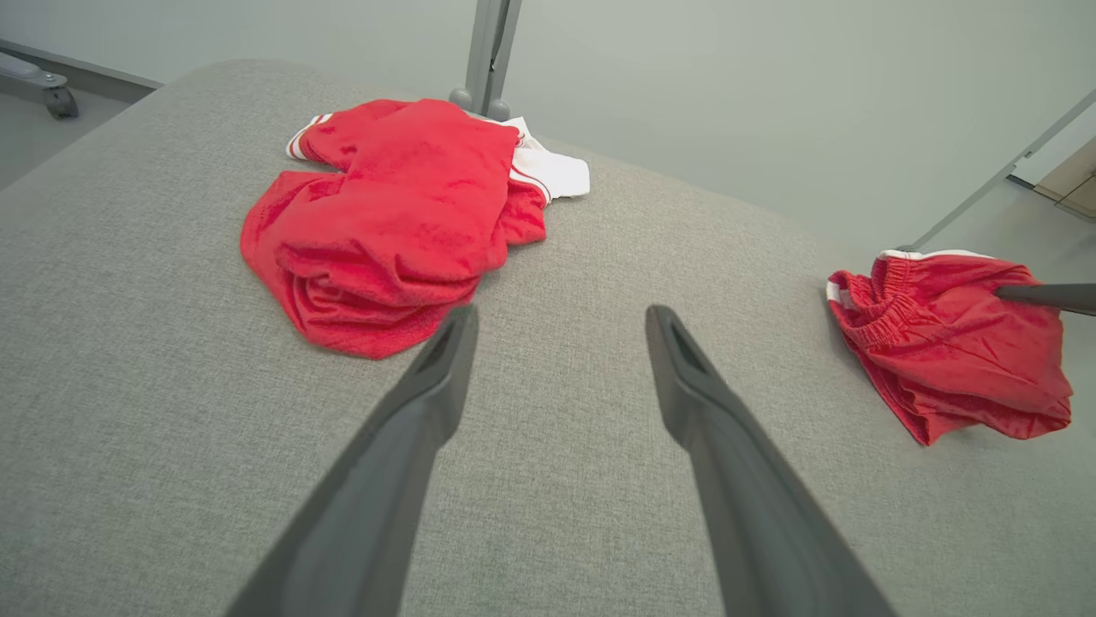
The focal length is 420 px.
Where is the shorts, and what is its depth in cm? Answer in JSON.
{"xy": [951, 351], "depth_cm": 30.4}
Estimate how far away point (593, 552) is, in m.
0.21
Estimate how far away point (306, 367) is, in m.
0.22
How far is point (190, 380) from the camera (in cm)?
20.3
